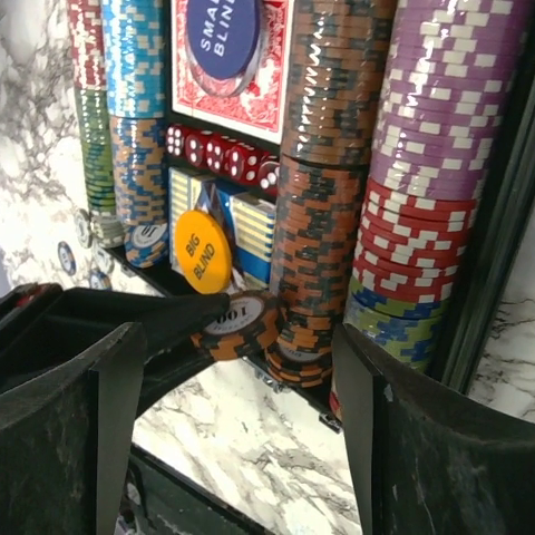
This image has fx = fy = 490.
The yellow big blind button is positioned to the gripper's left.
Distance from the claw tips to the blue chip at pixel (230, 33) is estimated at 5 inches.
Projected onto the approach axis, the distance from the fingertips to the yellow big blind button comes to 4 inches.
